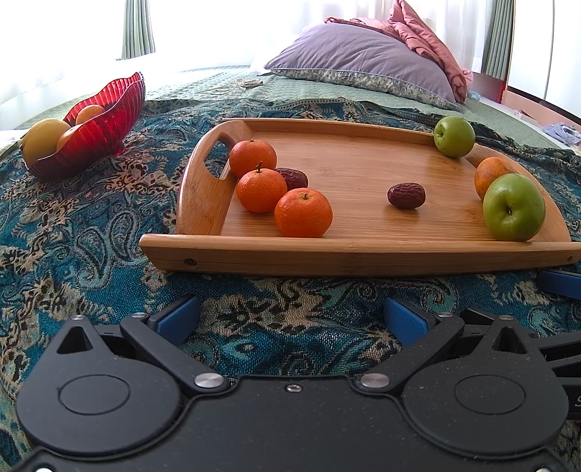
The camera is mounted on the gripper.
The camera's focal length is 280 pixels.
Prompt: If I'm looking through this camera, how far away is the spot at pixel <231, 261>? Give it in inches.
Response: 6.1 inches

Prompt: How far is the spot at pixel <190, 148> away from the spot at pixel <119, 53>? Give it in inches.
Response: 56.5 inches

Prompt: Is the spot at pixel <119, 53> at a shallower depth than the spot at pixel <330, 90>?
Response: No

Prompt: Which is nearest the camera out of the spot at pixel <168, 38> and the spot at pixel <190, 148>?
Response: The spot at pixel <190, 148>

